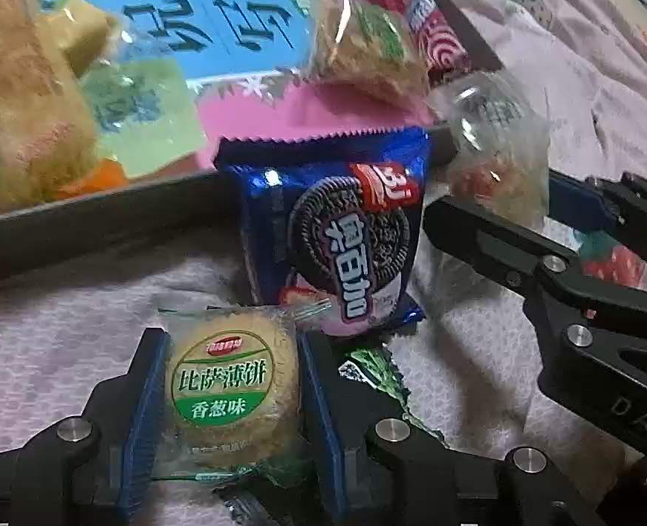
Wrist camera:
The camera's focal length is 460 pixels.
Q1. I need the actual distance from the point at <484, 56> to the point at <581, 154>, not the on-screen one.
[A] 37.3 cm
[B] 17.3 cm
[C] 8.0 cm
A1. [C]

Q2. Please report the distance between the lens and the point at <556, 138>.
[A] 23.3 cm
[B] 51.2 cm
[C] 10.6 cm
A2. [A]

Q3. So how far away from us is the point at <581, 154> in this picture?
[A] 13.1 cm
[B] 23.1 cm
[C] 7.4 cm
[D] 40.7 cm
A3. [B]

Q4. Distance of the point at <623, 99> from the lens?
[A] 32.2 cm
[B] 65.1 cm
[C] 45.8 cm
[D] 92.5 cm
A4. [A]

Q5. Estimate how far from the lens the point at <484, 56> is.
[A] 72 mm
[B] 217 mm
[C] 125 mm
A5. [B]

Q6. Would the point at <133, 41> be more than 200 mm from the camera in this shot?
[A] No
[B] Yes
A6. [A]

